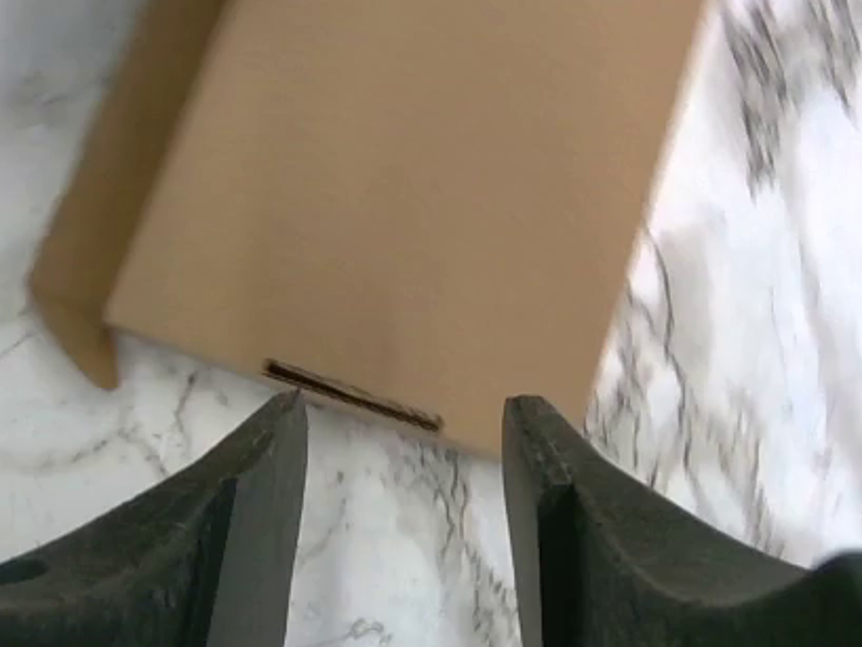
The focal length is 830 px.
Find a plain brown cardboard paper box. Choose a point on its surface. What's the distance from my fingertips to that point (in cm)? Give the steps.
Where the fingertips would meet: pixel (404, 409), depth ≈ 14.9 cm
Plain brown cardboard paper box: pixel (369, 157), depth ≈ 22.1 cm
Forward = object depth − fingertip depth = 22.1 − 14.9 = 7.2 cm
Right of the fingertips ≈ -1.2 cm
Down from the fingertips ≈ -5.8 cm
Straight-line distance = √(forward² + right² + down²) = √(7.2² + (-1.2)² + (-5.8)²) = 9.3 cm
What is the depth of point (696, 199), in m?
0.291
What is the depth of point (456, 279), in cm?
22.7
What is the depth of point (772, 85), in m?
0.304
